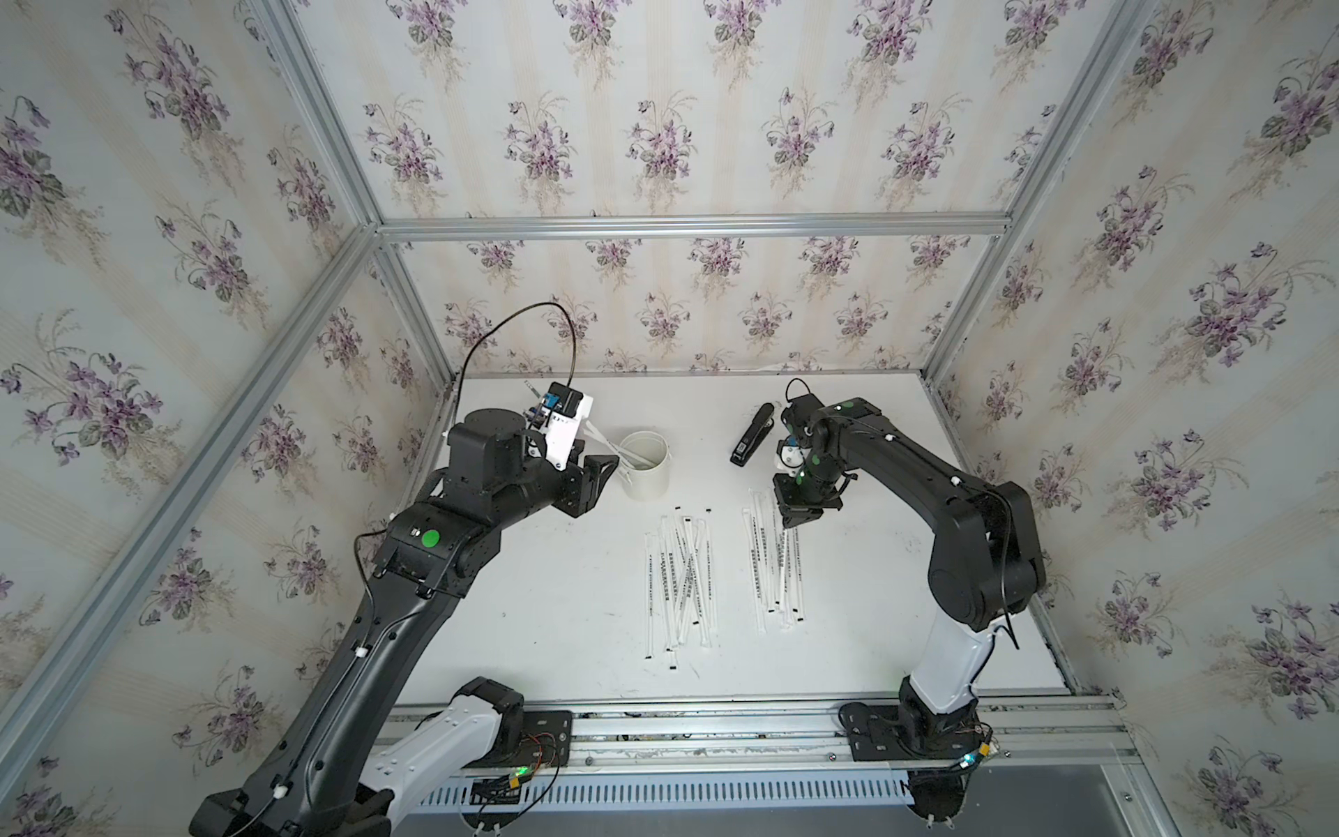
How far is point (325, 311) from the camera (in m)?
0.791
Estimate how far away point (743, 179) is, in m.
0.940
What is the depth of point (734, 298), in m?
1.123
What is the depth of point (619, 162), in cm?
90.8
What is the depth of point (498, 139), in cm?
86.9
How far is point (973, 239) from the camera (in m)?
1.020
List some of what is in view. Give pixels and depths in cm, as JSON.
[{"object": "twelfth wrapped straw", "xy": [662, 518], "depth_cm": 98.6}, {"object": "eleventh wrapped straw", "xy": [708, 534], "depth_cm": 95.7}, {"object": "aluminium mounting rail", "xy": [1045, 739], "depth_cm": 75.5}, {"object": "black stapler", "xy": [758, 430], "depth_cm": 108.5}]
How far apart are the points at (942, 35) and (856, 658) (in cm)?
98.3
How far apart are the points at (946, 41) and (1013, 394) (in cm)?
63.0
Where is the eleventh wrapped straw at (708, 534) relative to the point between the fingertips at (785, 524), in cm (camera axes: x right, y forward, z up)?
-12.8, 7.4, -3.5
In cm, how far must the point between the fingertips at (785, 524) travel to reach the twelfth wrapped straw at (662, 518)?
23.9
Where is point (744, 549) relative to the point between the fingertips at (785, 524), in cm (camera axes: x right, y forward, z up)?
-6.3, 6.0, -5.8
